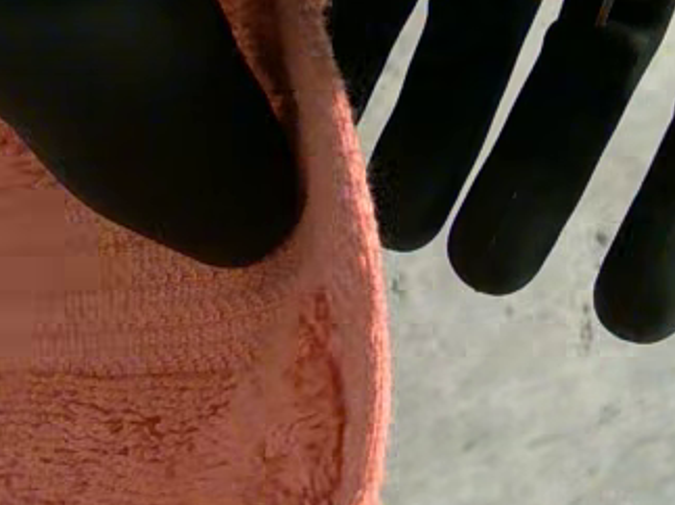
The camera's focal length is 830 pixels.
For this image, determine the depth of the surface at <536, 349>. About 25.7 in.
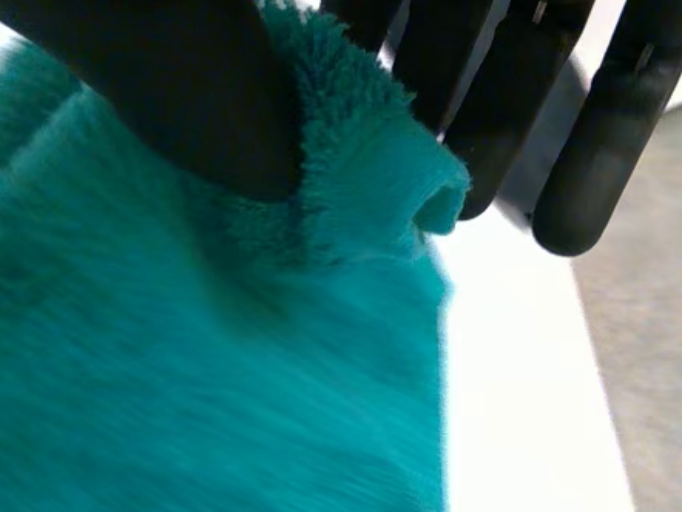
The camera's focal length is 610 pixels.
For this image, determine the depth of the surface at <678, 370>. About 24.7 in.
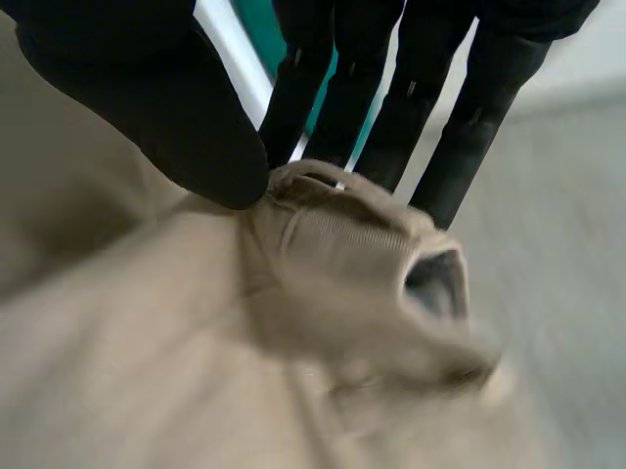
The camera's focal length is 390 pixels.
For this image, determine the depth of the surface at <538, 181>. About 27.7 in.
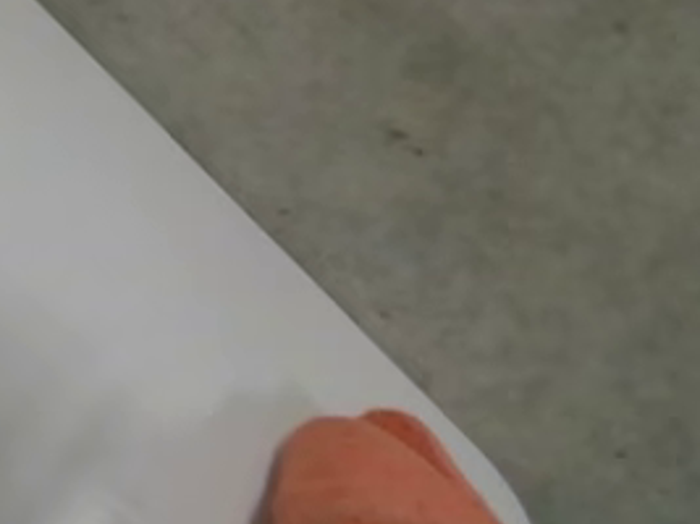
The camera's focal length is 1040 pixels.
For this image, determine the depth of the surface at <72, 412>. About 13.6 in.
